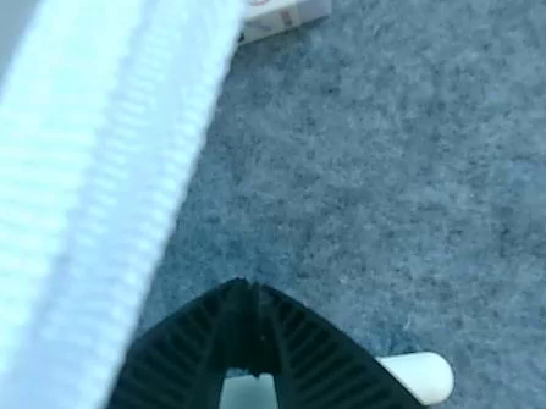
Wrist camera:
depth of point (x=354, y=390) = 9 cm
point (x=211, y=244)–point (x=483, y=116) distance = 7 cm
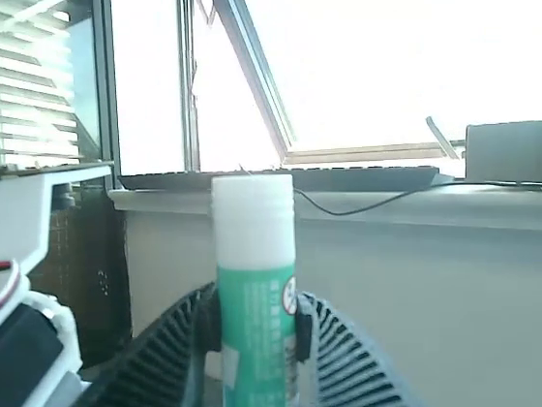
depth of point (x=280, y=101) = 75 cm
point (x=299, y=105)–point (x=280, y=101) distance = 4 cm
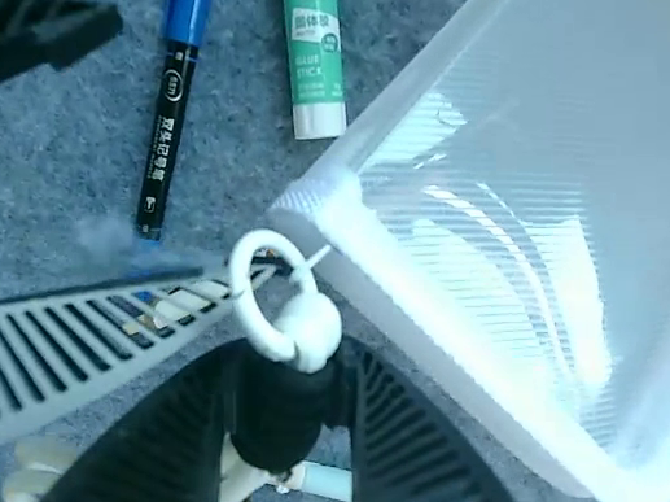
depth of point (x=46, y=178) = 23 cm
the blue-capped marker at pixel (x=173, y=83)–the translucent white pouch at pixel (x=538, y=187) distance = 14 cm
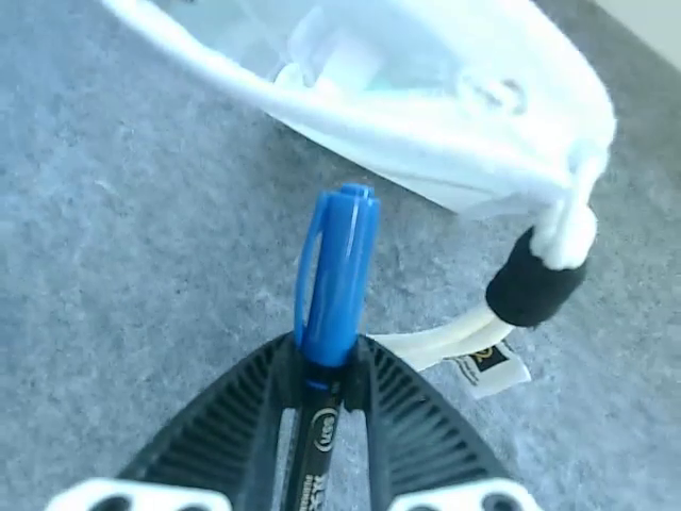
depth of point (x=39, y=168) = 25 cm
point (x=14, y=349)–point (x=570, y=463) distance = 26 cm
